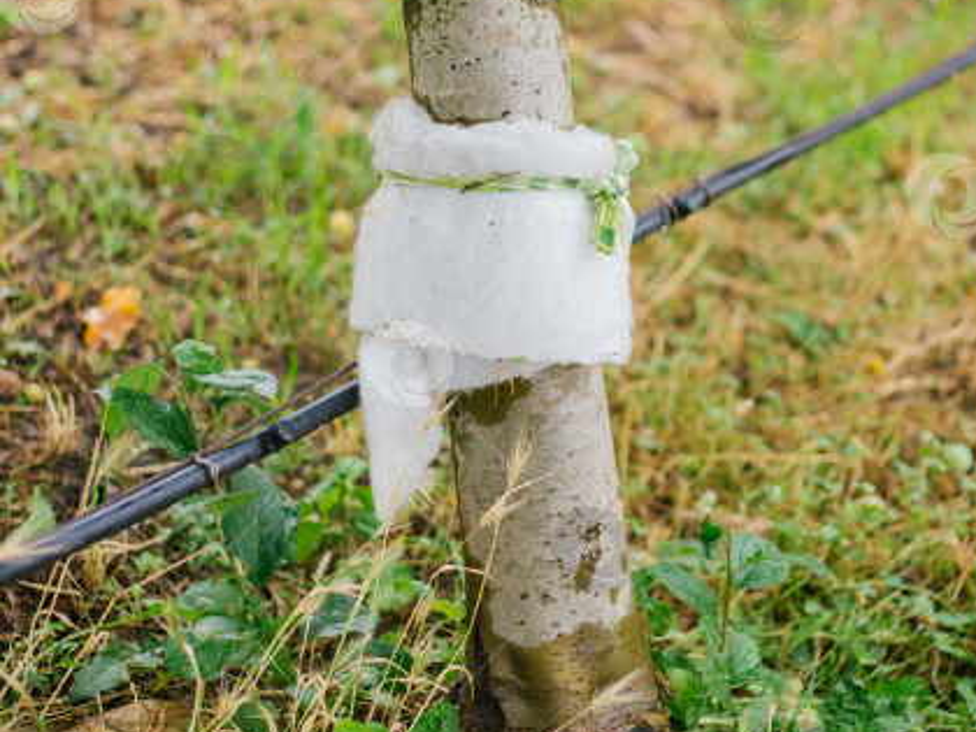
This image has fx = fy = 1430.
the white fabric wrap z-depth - 27.4 inches
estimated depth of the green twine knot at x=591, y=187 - 28.3 inches
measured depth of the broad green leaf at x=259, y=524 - 29.8 inches
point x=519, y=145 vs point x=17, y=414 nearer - point x=519, y=145
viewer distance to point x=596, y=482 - 29.4 inches
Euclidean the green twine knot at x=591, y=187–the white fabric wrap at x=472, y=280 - 3.1 inches
